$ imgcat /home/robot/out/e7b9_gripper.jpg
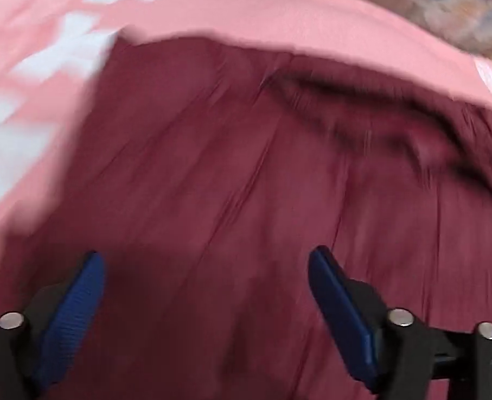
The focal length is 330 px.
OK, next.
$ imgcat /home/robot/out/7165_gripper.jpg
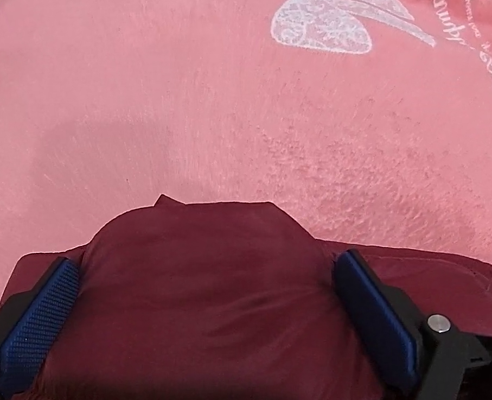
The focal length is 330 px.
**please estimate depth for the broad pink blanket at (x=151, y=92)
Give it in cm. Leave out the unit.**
24.1

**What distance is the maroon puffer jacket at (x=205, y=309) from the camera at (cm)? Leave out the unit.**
10.3

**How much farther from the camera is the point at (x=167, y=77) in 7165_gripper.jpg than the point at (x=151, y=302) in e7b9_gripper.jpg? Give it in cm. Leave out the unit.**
10.8

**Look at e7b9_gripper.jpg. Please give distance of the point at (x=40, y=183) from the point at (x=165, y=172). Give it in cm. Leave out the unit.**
8.3

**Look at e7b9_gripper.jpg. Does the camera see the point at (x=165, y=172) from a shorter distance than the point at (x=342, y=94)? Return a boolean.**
True

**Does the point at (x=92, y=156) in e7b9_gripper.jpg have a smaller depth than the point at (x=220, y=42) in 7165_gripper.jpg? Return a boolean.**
True

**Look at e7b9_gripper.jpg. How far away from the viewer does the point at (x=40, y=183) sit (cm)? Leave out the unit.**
18.2

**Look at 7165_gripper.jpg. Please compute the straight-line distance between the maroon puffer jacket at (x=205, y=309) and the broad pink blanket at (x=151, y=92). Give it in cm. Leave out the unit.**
19.1

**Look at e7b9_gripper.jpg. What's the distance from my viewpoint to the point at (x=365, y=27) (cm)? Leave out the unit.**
35.7

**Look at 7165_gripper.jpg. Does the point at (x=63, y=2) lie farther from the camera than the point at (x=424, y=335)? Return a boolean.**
True

